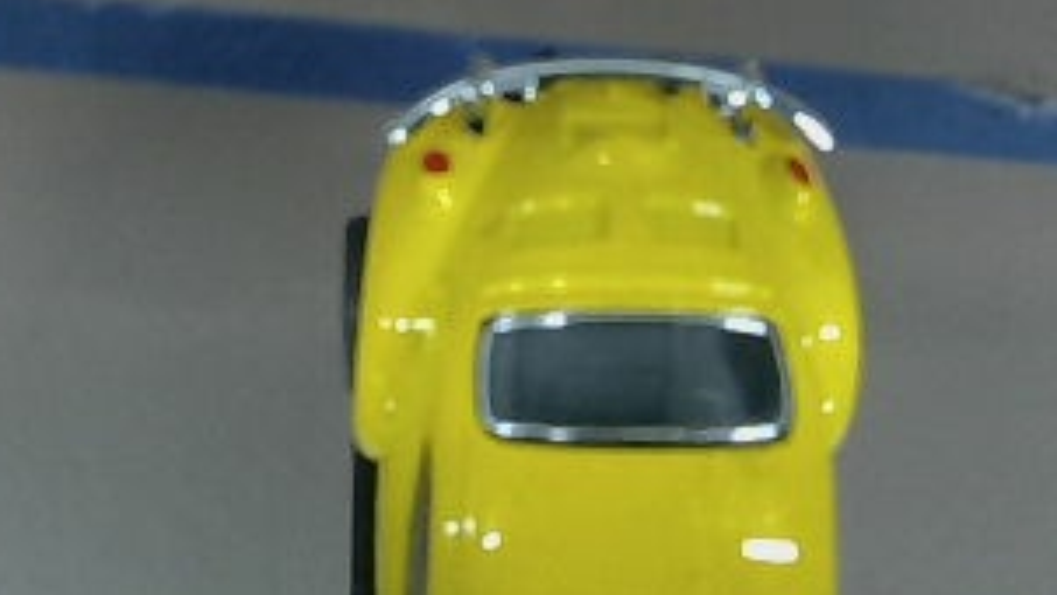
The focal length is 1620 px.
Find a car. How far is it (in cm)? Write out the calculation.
Pixel: (600, 260)
Edge pixels: (362, 532), (834, 532)
Size in pixels = 834 - 362 = 472 px
True size ~ 4.1 cm
Depth = focal length * true size / size in pixels = 1620 * 4.1 / 472 = 14.1 cm
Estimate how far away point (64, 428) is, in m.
0.208
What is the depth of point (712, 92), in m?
0.149
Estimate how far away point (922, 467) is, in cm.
21.5
